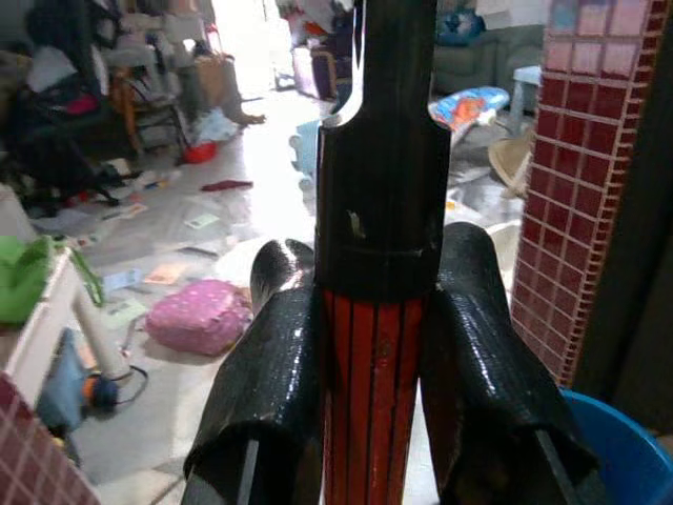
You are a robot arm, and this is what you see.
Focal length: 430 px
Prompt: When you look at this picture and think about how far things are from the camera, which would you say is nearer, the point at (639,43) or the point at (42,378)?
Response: The point at (639,43).

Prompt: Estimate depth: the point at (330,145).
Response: Approximately 2.7 inches.

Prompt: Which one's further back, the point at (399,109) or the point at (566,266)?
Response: The point at (566,266).

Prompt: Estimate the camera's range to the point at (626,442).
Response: Approximately 26.0 inches.

